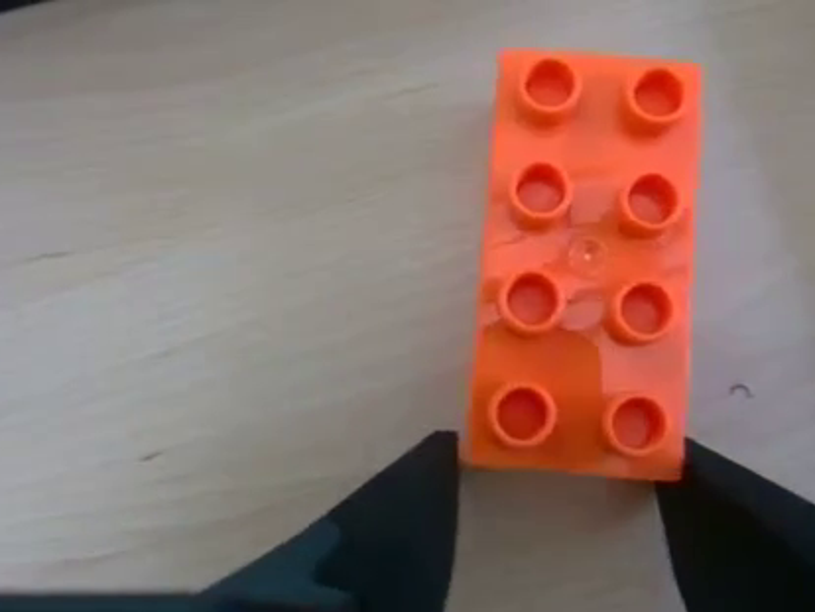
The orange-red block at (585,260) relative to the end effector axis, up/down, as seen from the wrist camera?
Nudge it 3.6 cm up.
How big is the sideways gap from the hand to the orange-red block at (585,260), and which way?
Roughly 0.1 cm right.
